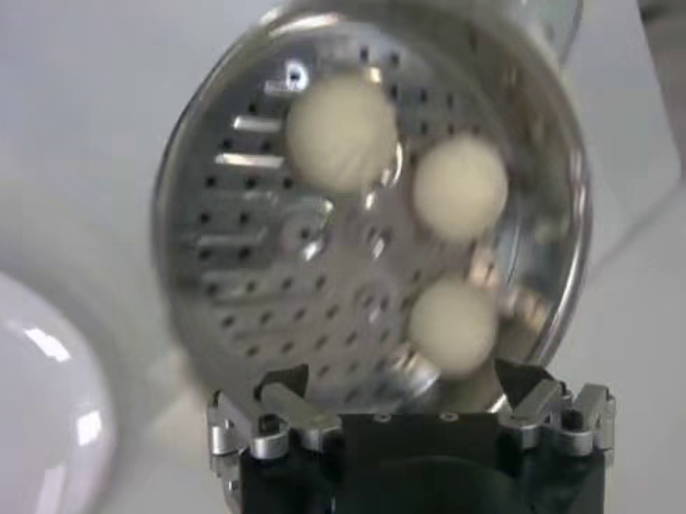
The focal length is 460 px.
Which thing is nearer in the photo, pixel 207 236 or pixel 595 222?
pixel 207 236

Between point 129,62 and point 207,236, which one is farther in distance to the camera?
point 129,62

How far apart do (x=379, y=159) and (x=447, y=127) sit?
10.2 centimetres

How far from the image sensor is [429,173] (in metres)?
0.325

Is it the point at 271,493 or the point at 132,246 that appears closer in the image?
the point at 271,493

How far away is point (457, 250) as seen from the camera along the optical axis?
1.195 feet

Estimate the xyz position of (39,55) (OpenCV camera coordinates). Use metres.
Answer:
(-0.235, -0.157, 0.381)

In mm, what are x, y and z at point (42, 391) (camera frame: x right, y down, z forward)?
(-251, 113, 405)

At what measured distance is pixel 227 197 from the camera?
0.300 m

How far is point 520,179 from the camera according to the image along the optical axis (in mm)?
365

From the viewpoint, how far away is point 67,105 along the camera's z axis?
39.2 centimetres

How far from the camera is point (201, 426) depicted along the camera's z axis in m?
0.270

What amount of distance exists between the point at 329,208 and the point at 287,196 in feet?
0.100

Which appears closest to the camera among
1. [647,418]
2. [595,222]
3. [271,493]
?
[271,493]

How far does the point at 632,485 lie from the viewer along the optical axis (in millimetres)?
410

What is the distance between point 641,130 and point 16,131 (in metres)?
0.741

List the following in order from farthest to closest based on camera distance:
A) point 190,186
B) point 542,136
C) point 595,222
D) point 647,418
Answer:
point 595,222, point 647,418, point 542,136, point 190,186

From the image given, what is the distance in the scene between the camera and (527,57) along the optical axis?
0.290 meters

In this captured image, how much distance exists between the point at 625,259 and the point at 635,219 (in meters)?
0.072

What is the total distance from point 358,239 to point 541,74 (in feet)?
0.545

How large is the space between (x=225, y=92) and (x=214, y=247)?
9.5 centimetres

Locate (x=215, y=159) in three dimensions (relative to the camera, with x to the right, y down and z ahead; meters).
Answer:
(-0.078, -0.060, 0.293)

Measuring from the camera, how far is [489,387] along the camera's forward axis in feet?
1.108
